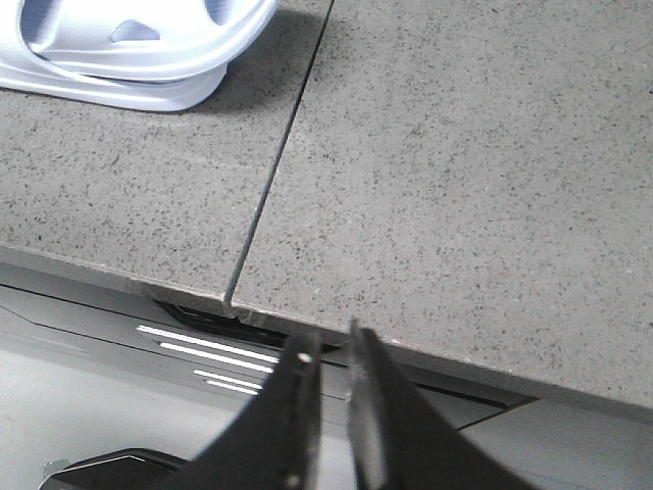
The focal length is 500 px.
Point 485,310 sits 0.28 meters from the camera.
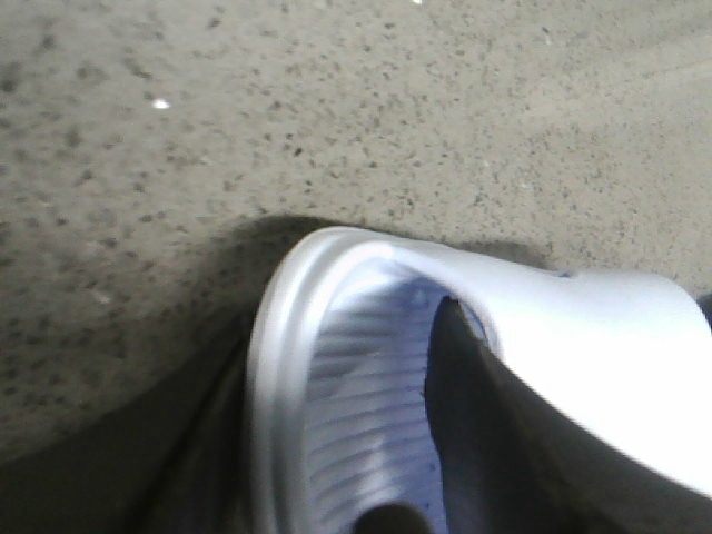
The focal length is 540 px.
Point 266,268 sits 0.13 meters from the camera.
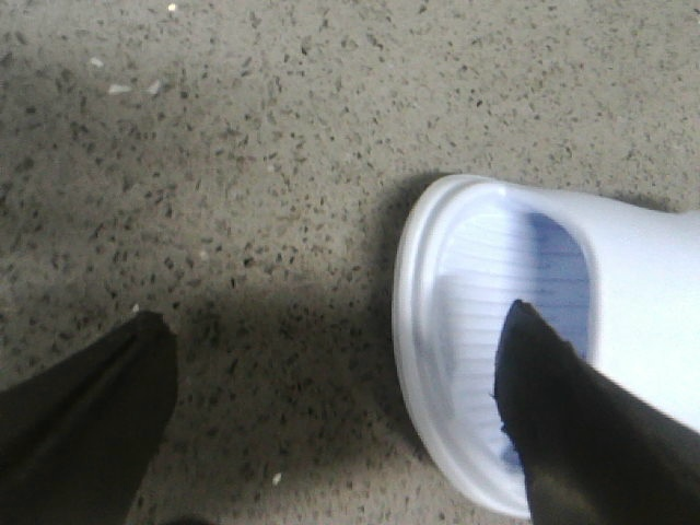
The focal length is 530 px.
Point 25,313 sits 0.12 meters from the camera.
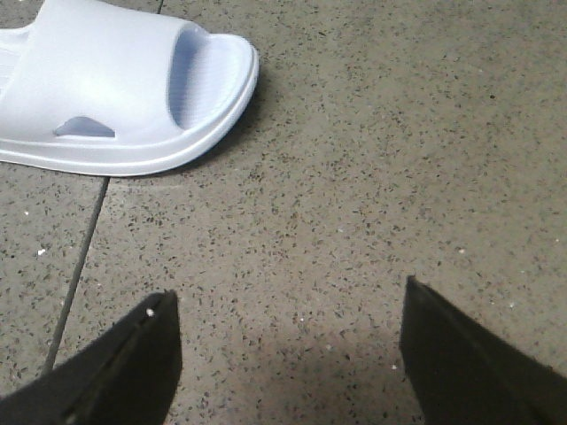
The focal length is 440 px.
Point 200,72 sits 0.27 meters from the camera.
